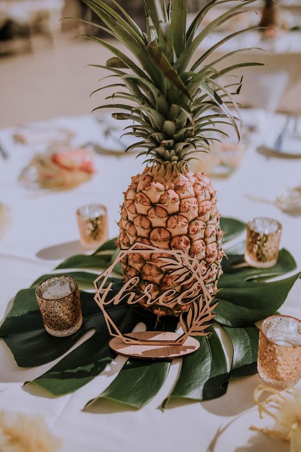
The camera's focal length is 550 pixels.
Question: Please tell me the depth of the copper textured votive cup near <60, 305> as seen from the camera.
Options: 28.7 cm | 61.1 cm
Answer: 61.1 cm

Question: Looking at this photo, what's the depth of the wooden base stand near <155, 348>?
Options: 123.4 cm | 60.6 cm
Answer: 60.6 cm

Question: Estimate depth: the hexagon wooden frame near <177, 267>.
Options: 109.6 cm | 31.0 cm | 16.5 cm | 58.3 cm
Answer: 58.3 cm

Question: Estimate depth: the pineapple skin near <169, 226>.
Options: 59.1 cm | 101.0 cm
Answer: 59.1 cm

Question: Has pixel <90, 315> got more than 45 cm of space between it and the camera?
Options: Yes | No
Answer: Yes

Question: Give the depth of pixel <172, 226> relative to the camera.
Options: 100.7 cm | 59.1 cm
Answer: 59.1 cm

